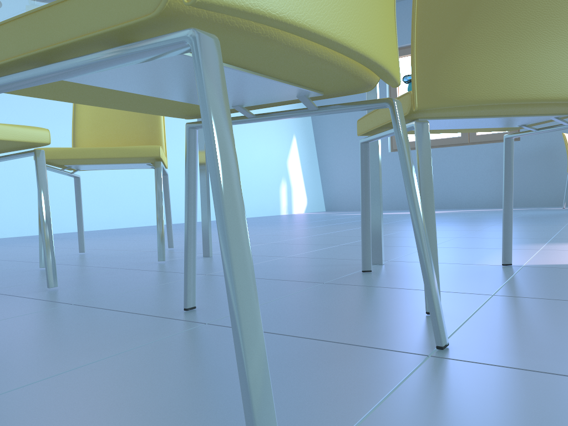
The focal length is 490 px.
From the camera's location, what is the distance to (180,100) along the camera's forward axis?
0.67m

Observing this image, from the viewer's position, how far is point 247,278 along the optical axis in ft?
1.09

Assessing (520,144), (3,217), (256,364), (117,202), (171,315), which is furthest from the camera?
(520,144)

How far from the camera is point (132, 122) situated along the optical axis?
6.40 feet

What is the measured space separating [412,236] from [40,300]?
1.63 meters

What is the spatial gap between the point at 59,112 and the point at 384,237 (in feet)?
8.72

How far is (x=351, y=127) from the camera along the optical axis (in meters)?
6.33

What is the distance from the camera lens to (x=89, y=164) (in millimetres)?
1682

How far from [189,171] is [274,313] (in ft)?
0.93

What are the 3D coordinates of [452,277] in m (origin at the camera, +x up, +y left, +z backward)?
(-0.15, -0.38, -1.12)

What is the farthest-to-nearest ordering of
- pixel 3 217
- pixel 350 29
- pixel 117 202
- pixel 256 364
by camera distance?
pixel 117 202 > pixel 3 217 > pixel 350 29 > pixel 256 364

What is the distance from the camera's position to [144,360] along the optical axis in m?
0.60

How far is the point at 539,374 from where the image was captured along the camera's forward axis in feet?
1.68

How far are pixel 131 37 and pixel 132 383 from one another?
35 centimetres

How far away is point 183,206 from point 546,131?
3.83 metres

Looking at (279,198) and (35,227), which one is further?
(279,198)

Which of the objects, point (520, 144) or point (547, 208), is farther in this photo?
point (520, 144)

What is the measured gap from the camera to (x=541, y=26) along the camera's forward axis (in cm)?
80

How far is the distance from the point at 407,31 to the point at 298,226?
12.1 feet

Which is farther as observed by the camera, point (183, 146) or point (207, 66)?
point (183, 146)

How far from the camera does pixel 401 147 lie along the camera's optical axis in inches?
24.0

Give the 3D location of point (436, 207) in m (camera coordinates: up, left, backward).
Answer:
(0.06, -1.79, -5.77)

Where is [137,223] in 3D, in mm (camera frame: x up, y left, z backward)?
(-91, 1235, -4155)
